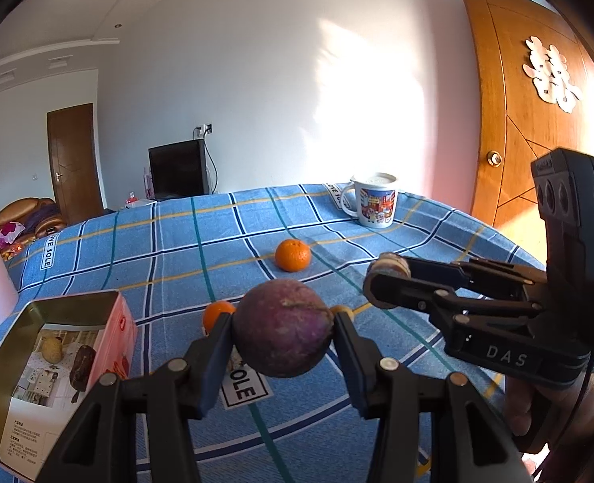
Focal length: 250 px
Question: Please identify which of the cloth at <179, 238> and point <240, 109> is nearest the camera.
Answer: Closer: the cloth at <179, 238>

Question: Let me know whether the purple fruit at <283, 328> is farther from the camera than 4.8in.
Answer: Nope.

Question: the camera and point <363, 381> less than 4in apart?
Answer: Yep.

Question: Say how far the purple fruit at <283, 328> is from the cloth at <179, 238>.
Answer: Roughly 13.5in in a straight line.

Question: camera to point <131, 255> distance pls
Answer: Close to 13.0in.

